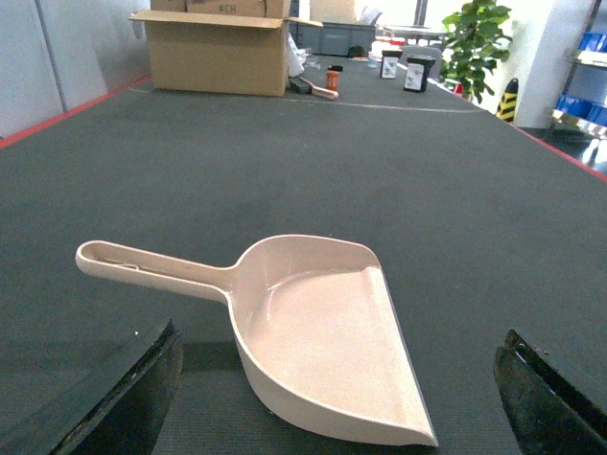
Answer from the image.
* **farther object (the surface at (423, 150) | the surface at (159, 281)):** the surface at (423, 150)
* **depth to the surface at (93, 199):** 634 mm
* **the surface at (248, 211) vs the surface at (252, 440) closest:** the surface at (252, 440)
